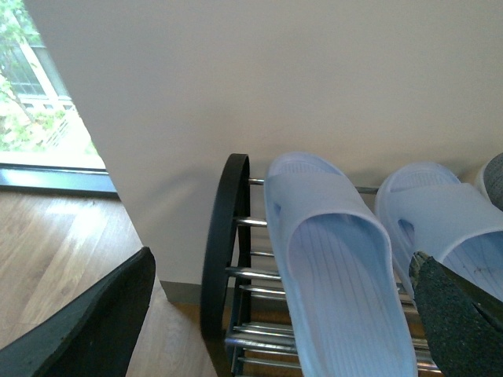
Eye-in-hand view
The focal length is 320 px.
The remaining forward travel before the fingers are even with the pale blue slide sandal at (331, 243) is 0.146 m.
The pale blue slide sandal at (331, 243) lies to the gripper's right.
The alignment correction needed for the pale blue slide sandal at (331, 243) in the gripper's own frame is 0.064 m to the right and 0.113 m down.
